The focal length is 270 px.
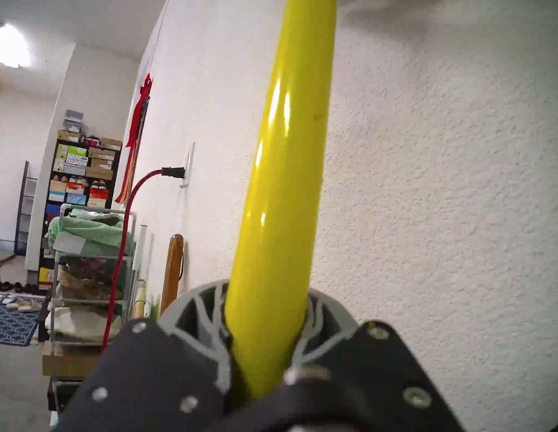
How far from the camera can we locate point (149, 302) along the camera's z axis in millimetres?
787

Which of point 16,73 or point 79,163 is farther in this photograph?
point 16,73

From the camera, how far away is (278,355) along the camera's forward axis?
0.078m

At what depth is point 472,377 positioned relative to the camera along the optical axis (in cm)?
15.3

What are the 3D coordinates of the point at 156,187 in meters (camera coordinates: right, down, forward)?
(-0.458, -0.108, 0.957)

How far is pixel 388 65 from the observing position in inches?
9.23

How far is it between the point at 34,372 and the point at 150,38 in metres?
3.491

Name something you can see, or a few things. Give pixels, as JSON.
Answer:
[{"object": "pole", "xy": [285, 163]}]

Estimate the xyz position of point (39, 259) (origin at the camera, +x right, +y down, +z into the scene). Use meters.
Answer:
(-2.706, 0.526, 2.573)

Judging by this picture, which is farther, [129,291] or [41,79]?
[41,79]

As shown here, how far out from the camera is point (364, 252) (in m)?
0.235

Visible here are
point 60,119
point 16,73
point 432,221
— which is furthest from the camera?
point 16,73

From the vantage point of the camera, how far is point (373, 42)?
0.820ft

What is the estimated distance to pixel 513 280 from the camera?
14.6cm

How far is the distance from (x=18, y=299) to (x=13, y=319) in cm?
51.7

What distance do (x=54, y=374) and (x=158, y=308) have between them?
0.650 meters

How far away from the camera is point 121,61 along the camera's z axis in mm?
3195

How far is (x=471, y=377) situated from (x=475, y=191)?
0.399 feet
